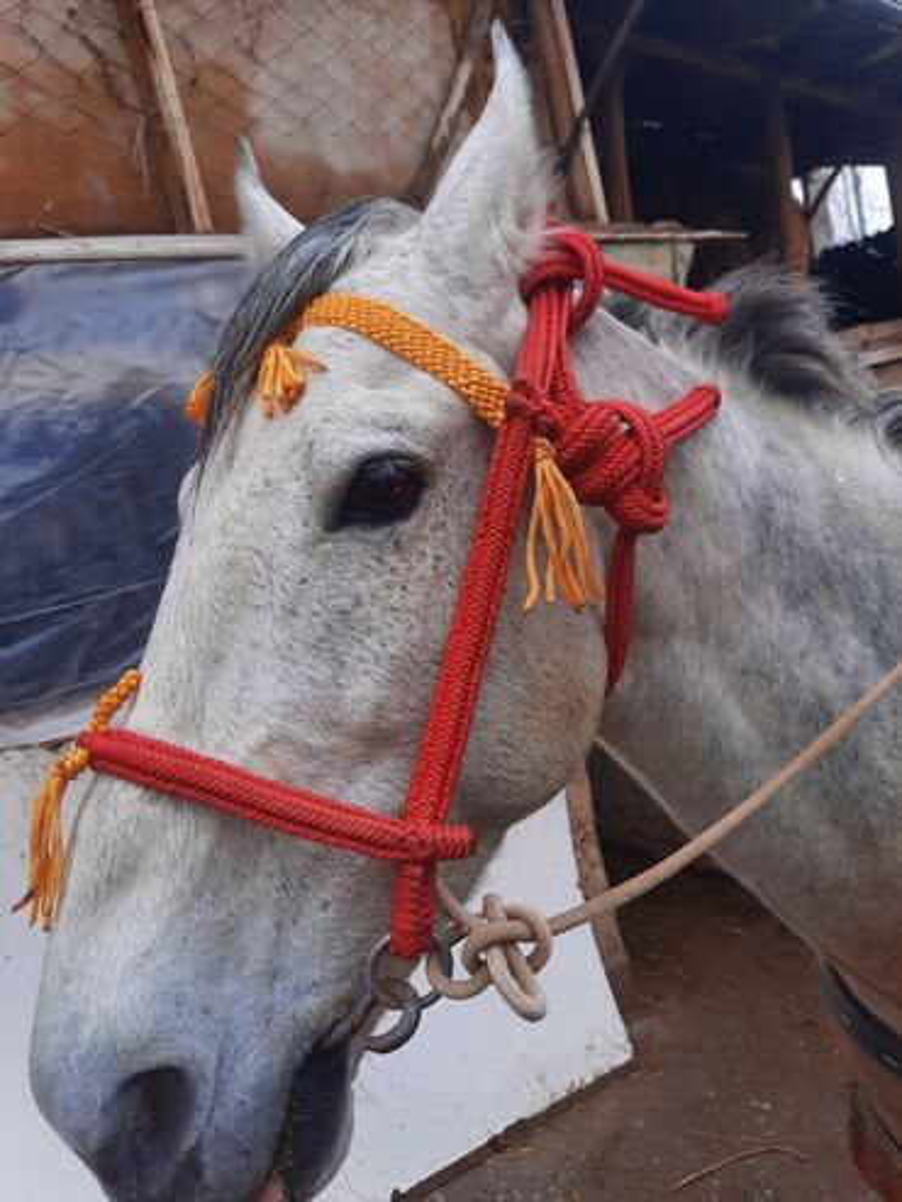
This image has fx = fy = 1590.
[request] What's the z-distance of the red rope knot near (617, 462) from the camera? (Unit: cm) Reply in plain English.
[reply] Seen from the camera, the red rope knot near (617, 462) lies at a depth of 95.1 cm.
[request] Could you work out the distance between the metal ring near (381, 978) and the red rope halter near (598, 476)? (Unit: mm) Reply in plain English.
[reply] In the real scene, the metal ring near (381, 978) and the red rope halter near (598, 476) are separated by 321 mm, point to point.
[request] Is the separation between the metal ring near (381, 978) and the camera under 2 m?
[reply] Yes
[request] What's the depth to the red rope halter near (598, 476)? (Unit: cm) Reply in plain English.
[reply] The range from the camera to the red rope halter near (598, 476) is 94.6 cm.
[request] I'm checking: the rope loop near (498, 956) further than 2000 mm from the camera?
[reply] No
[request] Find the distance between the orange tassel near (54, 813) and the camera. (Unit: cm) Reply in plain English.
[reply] Looking through the camera, the orange tassel near (54, 813) is about 95.6 cm away.
